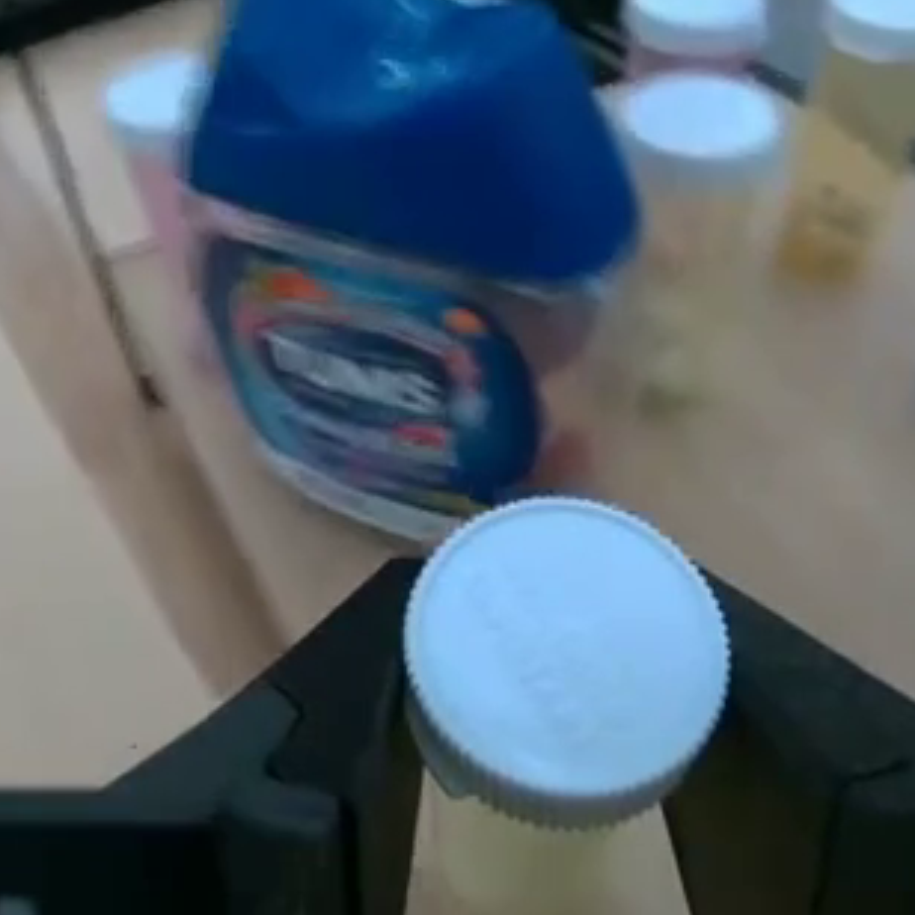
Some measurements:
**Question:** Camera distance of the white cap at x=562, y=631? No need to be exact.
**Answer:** 0.08 m

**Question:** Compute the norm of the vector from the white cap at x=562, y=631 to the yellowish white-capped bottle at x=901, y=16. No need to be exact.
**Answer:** 0.16 m

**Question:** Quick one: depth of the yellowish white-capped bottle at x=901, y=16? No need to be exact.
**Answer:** 0.18 m

